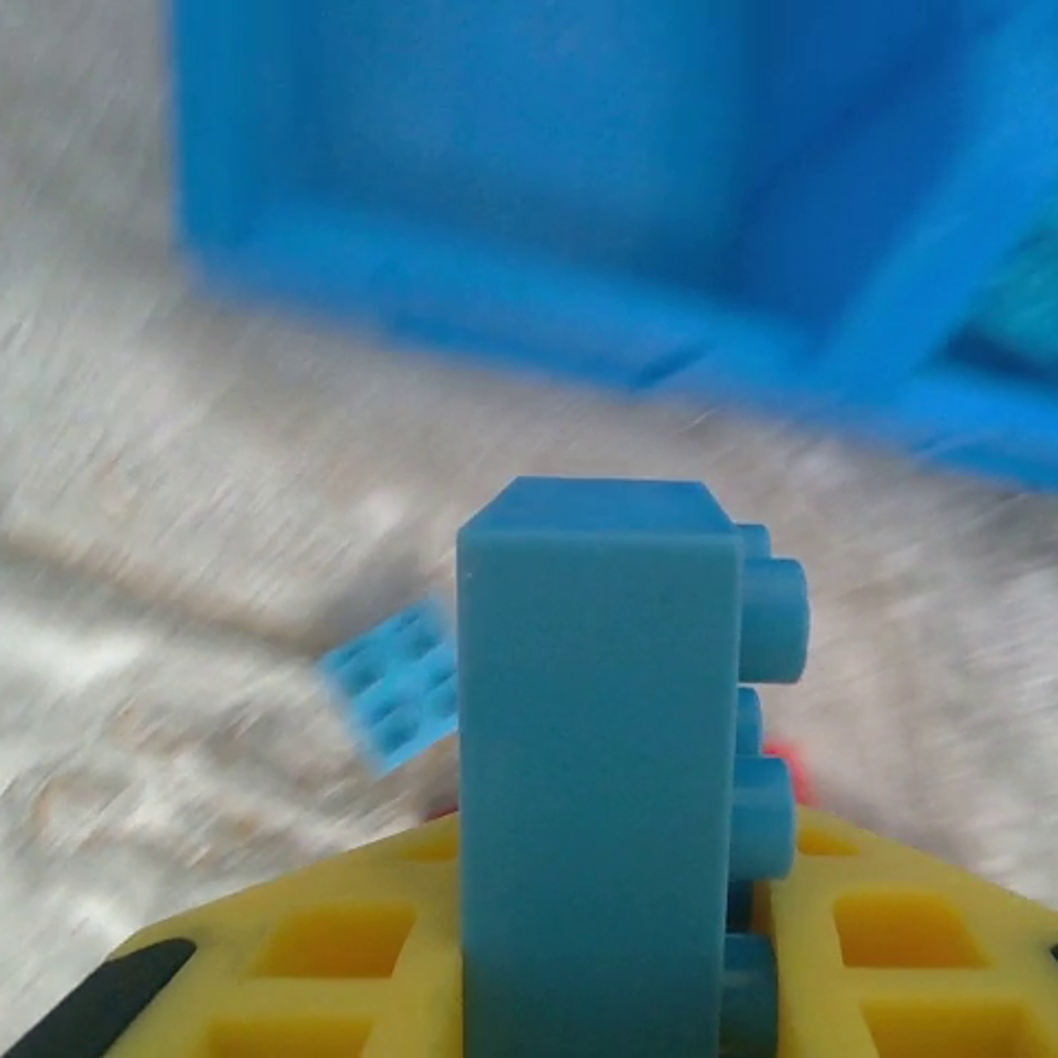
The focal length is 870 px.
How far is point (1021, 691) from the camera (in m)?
0.288
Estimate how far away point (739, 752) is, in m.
0.074
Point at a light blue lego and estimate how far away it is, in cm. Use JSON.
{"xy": [622, 607], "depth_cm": 6.2}
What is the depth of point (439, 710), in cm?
21.1
